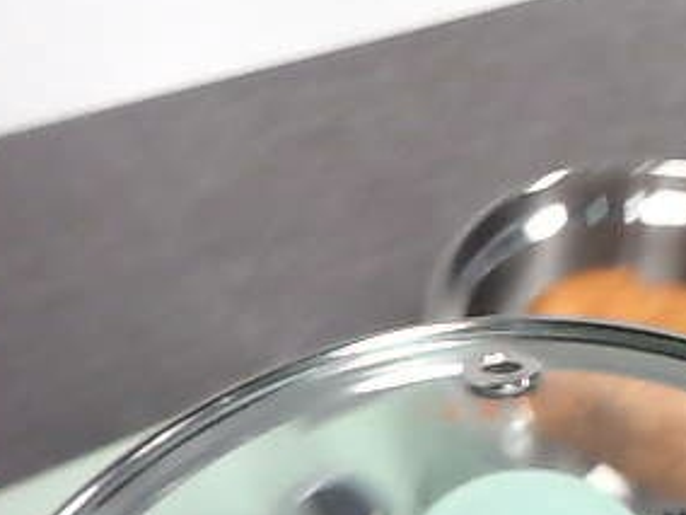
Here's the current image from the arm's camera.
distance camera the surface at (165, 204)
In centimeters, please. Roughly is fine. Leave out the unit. 60
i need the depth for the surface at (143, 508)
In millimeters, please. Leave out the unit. 169
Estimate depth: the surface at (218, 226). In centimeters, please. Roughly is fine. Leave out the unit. 58
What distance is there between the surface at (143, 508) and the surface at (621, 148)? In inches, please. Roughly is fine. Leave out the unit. 20
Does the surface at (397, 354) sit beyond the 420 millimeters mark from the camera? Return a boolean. False
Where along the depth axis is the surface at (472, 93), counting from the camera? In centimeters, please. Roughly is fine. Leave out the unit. 69
